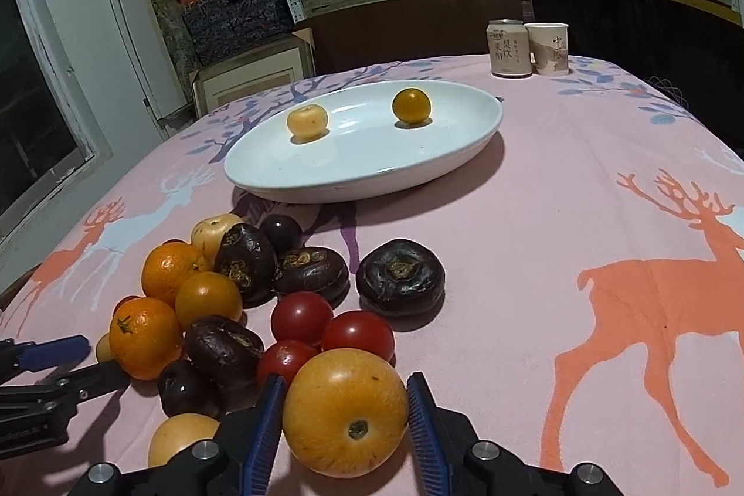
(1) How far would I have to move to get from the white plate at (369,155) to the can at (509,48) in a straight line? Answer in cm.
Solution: 33.3
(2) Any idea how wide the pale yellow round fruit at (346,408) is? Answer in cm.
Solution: 4.0
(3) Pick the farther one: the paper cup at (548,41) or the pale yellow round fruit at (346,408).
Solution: paper cup
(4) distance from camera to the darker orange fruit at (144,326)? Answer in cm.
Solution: 16.7
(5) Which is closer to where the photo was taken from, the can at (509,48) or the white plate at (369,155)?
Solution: white plate
